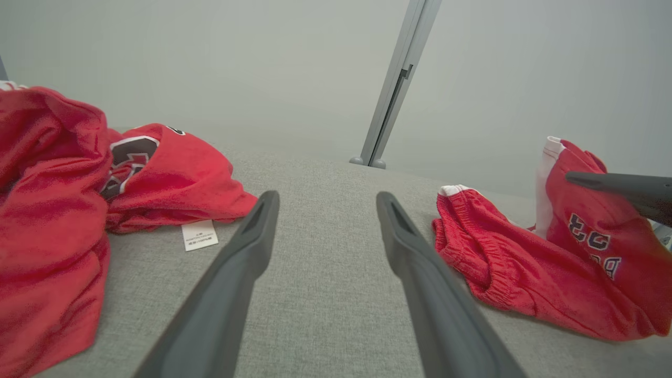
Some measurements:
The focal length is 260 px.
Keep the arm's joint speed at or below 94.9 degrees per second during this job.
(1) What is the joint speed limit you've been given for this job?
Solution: The joint speed limit is 94.9 degrees per second.
(2) Which is further off, the point at 329,186 or the point at 488,178? Answer in a sentence.
Solution: The point at 488,178 is the more distant one.
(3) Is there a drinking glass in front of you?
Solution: No, there is no drinking glass in view.
(4) What's the distance to the point at 609,181 from the camera position? Tell me briefly.
Solution: Maybe 0.200 meters.
(5) Determine the distance from the point at 515,258 to the spot seen at 503,262. Tell me briefly.
Solution: 0.016 meters
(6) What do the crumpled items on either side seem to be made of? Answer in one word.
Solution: Fabric
(7) The spot seen at 503,262 is how far from the camera? Answer in a sentence.
Solution: The depth is 0.228 meters.
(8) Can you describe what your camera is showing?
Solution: Red garments with white and black markings lie crumpled on a grey surface to the left and right of two dark gripper fingers, with a pale wall behind and another dark gripper-like part at the right edge touching one garment.
